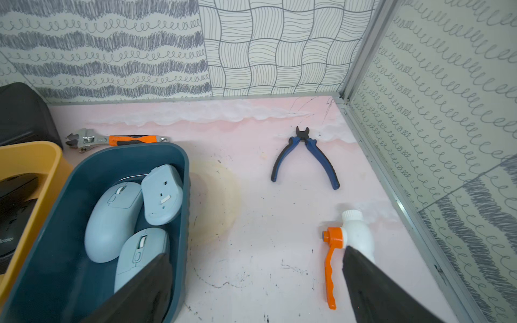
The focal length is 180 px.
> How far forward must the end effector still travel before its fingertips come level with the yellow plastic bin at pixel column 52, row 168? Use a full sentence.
Moving straight along its axis, the tool tip reaches the level of the yellow plastic bin at pixel column 52, row 168 after 16.2 cm.
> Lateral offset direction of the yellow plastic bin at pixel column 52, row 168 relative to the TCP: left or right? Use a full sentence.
With respect to the fingers, the yellow plastic bin at pixel column 52, row 168 is located on the left.
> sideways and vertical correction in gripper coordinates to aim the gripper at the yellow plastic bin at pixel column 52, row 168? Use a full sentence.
The sideways and vertical offset from the gripper's axis to the yellow plastic bin at pixel column 52, row 168 is 29.4 cm to the left and 3.9 cm down.
